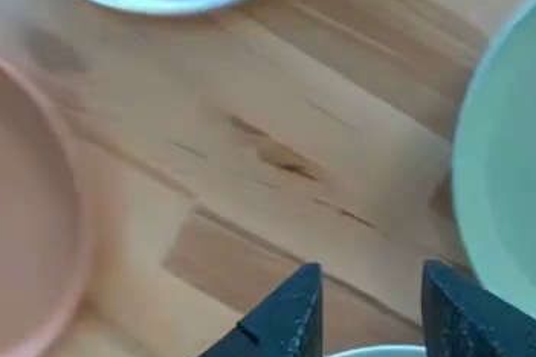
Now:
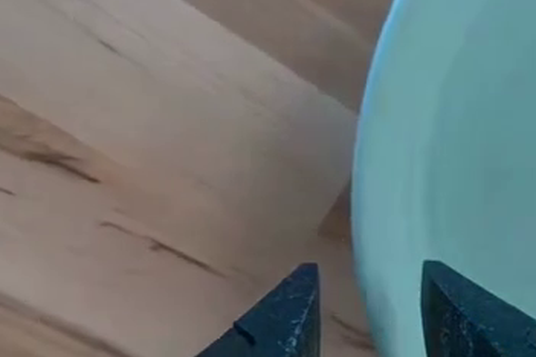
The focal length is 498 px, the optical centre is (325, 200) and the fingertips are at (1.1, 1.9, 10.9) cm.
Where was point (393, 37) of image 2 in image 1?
[470, 104]
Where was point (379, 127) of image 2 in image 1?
[462, 151]
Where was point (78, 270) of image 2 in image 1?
[303, 226]
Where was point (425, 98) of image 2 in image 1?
[486, 132]
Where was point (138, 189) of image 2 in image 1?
[335, 183]
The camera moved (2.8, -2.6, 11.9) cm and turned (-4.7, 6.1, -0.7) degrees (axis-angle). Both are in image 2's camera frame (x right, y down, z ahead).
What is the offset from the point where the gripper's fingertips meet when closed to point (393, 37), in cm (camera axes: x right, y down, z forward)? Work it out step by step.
Same point in image 1: (470, 104)
Lens distortion: small, but there's too little parallax to triangulate reliably
Estimated depth ~ 10.2 cm
Right of the camera = (x - centre x) * depth / focal length = (393 - 325) * 10.2 / 498 = 1.4 cm
Down from the camera = (y - centre y) * depth / focal length = (37 - 200) * 10.2 / 498 = -3.3 cm
Offset = (right, down, depth) - fingertips = (1.4, -3.3, 10.2) - (1.1, 1.9, 10.9) = (0.3, -5.2, -0.7) cm
Between the fingers? no
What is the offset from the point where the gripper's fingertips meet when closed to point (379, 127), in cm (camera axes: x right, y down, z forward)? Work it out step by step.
Same point in image 1: (462, 151)
Lens distortion: small, but there's too little parallax to triangulate reliably
Estimated depth ~ 10.8 cm
Right of the camera = (x - centre x) * depth / focal length = (379 - 325) * 10.8 / 498 = 1.2 cm
Down from the camera = (y - centre y) * depth / focal length = (127 - 200) * 10.8 / 498 = -1.6 cm
Offset = (right, down, depth) - fingertips = (1.2, -1.6, 10.8) - (1.1, 1.9, 10.9) = (0.1, -3.5, -0.1) cm
Between the fingers? no
